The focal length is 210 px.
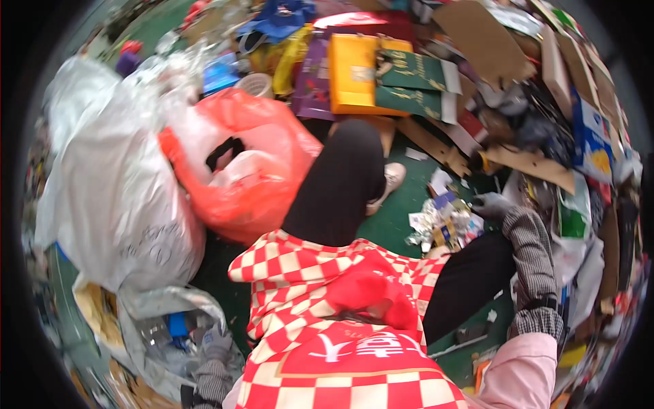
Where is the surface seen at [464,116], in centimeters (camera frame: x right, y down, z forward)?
(56.6, -41.2, 76.2)

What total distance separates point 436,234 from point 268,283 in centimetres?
62.6

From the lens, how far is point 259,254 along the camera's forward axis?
0.373 m

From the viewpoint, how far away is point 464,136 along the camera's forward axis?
2.538 feet

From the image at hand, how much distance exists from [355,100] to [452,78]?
1.571 ft

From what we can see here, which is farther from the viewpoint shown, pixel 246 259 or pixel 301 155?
pixel 301 155

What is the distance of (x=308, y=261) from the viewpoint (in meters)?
0.330

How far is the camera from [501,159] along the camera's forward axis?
2.322ft

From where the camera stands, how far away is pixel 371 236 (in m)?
0.750

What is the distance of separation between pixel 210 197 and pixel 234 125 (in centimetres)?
25.6

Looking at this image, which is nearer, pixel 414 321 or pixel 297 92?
pixel 414 321

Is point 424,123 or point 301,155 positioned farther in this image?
point 424,123

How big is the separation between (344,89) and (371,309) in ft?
2.285

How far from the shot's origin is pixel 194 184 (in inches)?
19.04

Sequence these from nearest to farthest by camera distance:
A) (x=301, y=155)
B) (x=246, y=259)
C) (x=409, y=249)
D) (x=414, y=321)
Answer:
(x=414, y=321) → (x=246, y=259) → (x=301, y=155) → (x=409, y=249)

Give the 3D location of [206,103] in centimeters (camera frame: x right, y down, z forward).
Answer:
(-44.1, -34.6, 53.0)

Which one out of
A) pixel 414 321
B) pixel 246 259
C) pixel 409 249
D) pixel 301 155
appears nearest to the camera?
pixel 414 321

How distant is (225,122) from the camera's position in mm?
573

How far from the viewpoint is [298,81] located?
2.465ft

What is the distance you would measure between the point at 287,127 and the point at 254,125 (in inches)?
5.62

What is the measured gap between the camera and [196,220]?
618 millimetres

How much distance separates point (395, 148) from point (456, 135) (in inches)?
11.72

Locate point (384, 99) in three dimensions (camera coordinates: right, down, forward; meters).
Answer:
(0.166, -0.399, 0.688)
